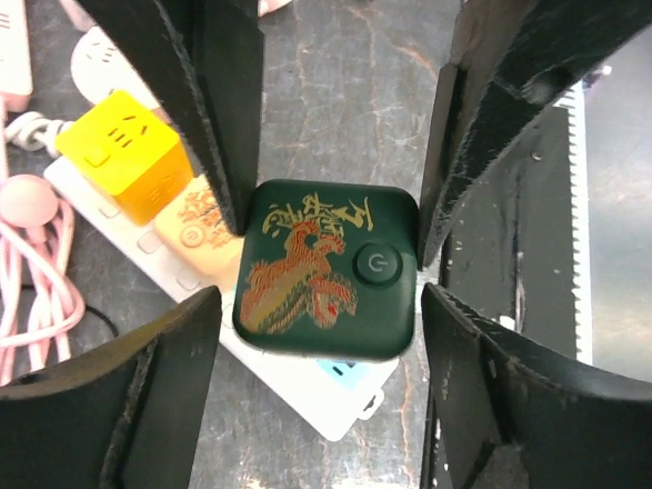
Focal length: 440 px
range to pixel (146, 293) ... 0.343 m.
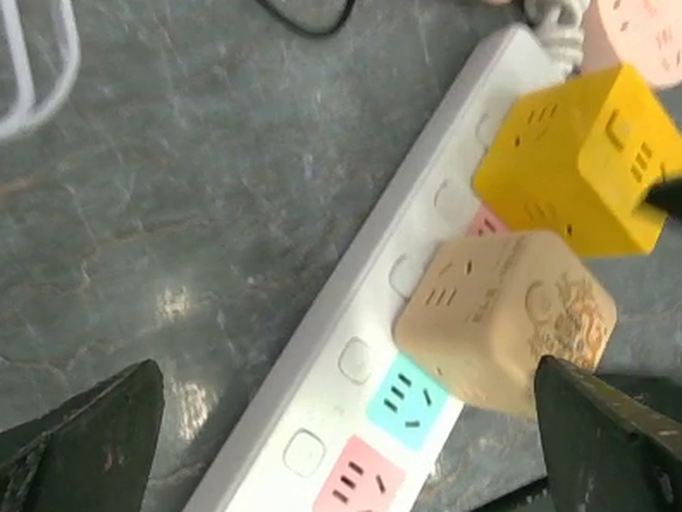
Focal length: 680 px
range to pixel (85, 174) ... 0.251 m.
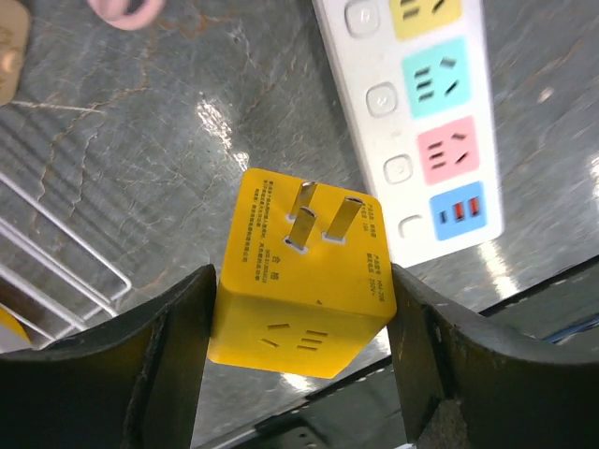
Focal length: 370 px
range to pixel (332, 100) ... 0.225 m.
